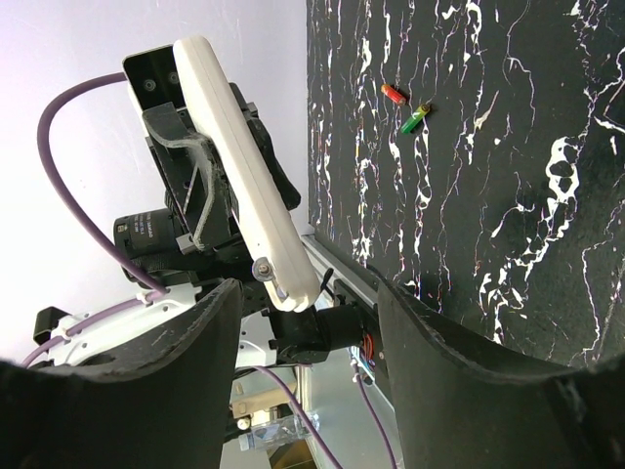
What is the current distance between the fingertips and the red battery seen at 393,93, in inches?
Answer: The red battery seen at 393,93 is 14 inches away.
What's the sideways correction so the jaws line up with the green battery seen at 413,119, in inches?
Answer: That's 4 inches to the right.
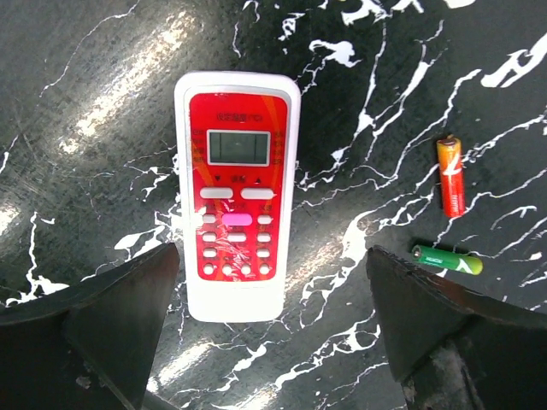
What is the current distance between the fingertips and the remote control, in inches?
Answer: The remote control is 1 inch away.
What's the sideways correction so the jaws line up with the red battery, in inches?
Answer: That's 4 inches to the right.
